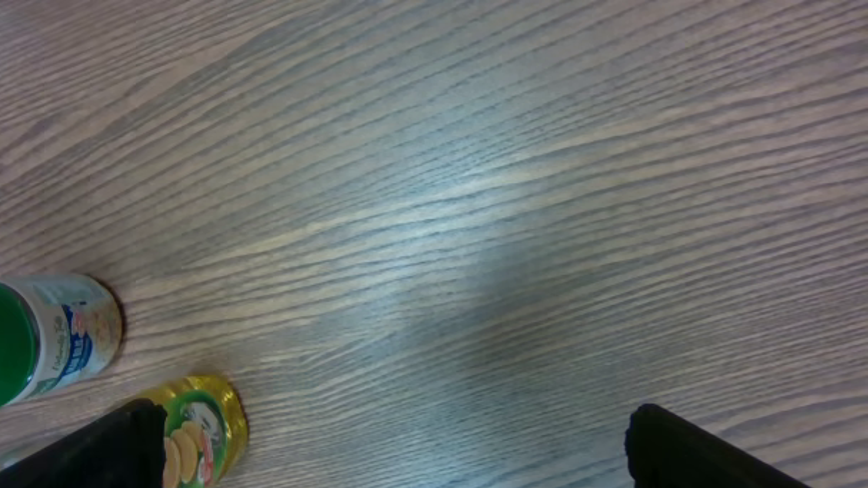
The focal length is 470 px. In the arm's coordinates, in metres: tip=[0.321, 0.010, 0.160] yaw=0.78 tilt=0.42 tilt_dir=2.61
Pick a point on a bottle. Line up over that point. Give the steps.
Bottle: at (36, 322)
Where the gripper would land: (441, 311)
Gap right in the picture ≈ -0.199 m
Gap up in the picture ≈ -0.004 m
Picture right, in the arm's axes = (cos(yaw), sin(yaw)) = (cos(0.78), sin(0.78)) = (0.711, 0.703)
Picture up, in the arm's axes = (-sin(yaw), cos(yaw)) = (-0.703, 0.711)
Move = gap right · picture right + gap up · picture up = -0.199 · (0.711, 0.703) + (-0.004) · (-0.703, 0.711) = (-0.139, -0.143) m
Goal = tip + move = (0.321, 0.010) + (-0.139, -0.143) = (0.182, -0.133) m
Distance to move = √((-0.139)² + (-0.143)²) = 0.199 m
Lined up before the move (within 0.02 m)? 0.199 ≥ 0.02, so no
